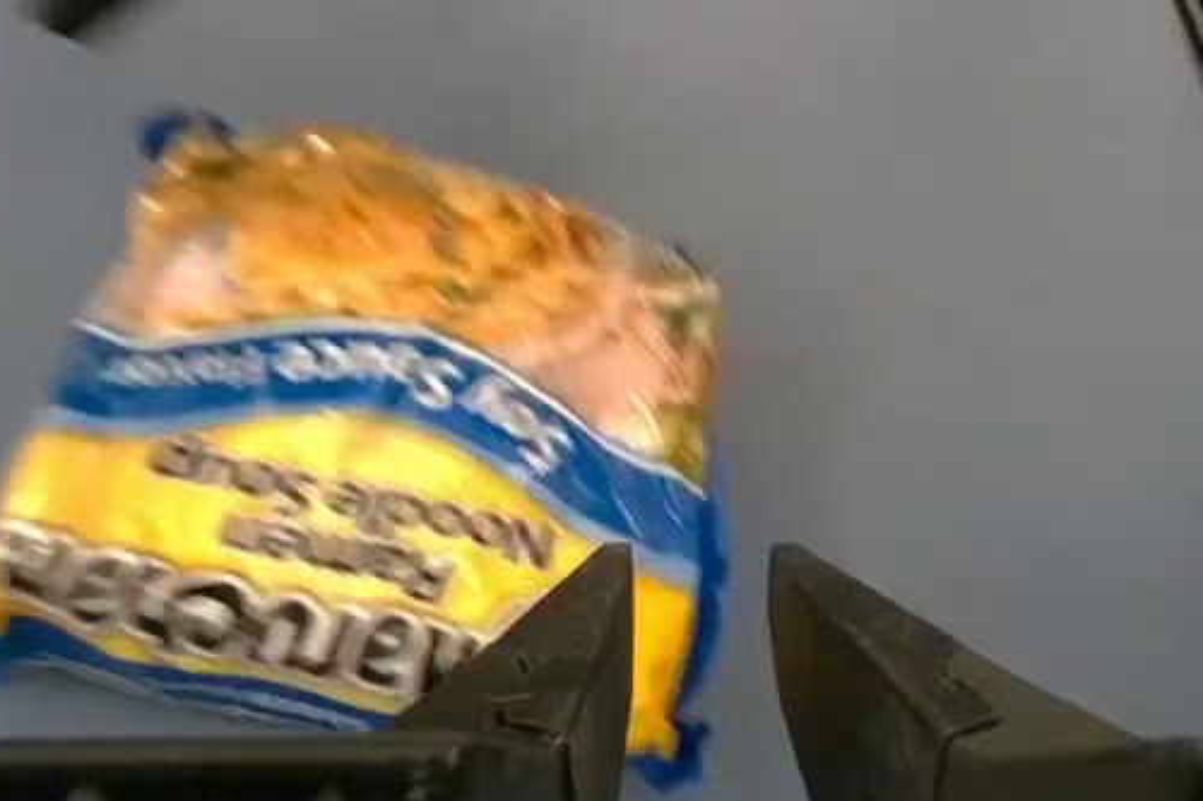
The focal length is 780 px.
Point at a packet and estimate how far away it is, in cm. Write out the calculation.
Pixel: (338, 494)
Edge pixels: (53, 392), (705, 489)
Size in the image = √((705 - 53)² + (489 - 392)²) = 659 px
Physical size ≈ 11.0 cm
Depth = focal length · physical size / size in the image = 780 · 11.0 / 659 = 13.0 cm
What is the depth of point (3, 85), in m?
0.192
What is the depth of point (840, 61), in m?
0.259
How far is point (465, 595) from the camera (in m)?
0.124
